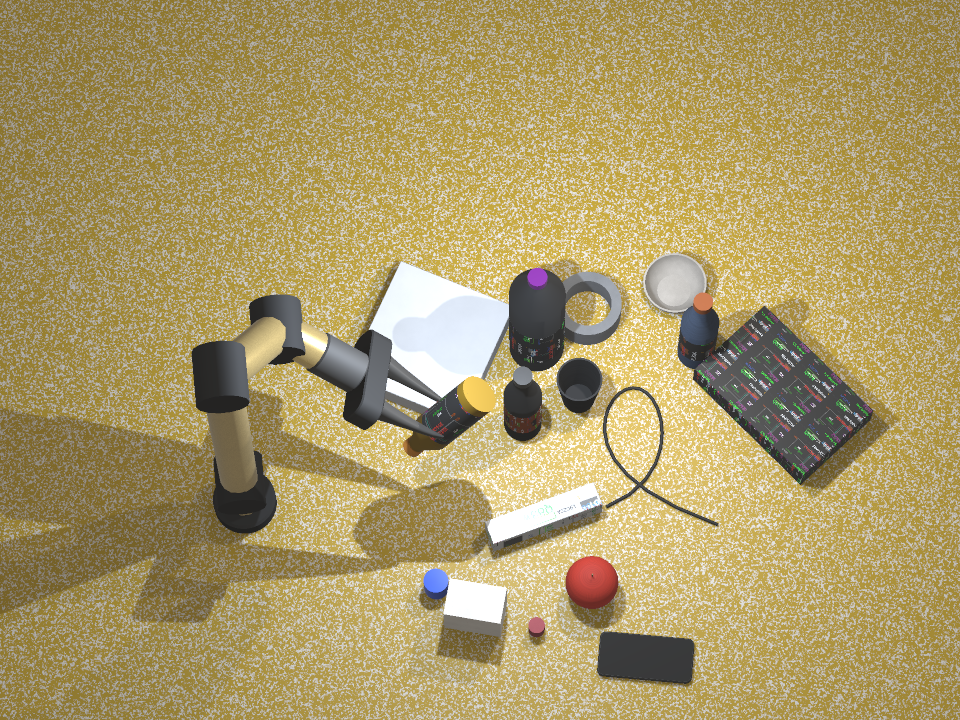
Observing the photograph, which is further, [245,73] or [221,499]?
[245,73]

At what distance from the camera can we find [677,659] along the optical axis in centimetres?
513.7

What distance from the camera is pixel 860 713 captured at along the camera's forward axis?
5.114m

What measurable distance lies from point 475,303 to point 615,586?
1.703 ft

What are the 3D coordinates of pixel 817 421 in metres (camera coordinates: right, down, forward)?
(0.531, 0.097, 5.218)

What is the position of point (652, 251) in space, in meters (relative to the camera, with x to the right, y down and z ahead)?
(0.279, -0.176, 5.370)

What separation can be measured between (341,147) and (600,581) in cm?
86.7

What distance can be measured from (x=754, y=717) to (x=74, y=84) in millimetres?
1531

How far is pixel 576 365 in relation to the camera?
5.232m

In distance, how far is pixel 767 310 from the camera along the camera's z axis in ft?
17.324

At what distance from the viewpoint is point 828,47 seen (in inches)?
215.98

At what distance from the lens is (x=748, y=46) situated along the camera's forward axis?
18.006 feet

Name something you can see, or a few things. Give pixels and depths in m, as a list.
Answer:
- cup [579, 384]: 5.292 m
- bottle [522, 406]: 5.122 m

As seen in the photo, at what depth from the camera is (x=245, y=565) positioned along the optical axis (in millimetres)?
5204

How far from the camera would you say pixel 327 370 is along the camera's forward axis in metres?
4.843

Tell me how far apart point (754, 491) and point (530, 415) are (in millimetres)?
384
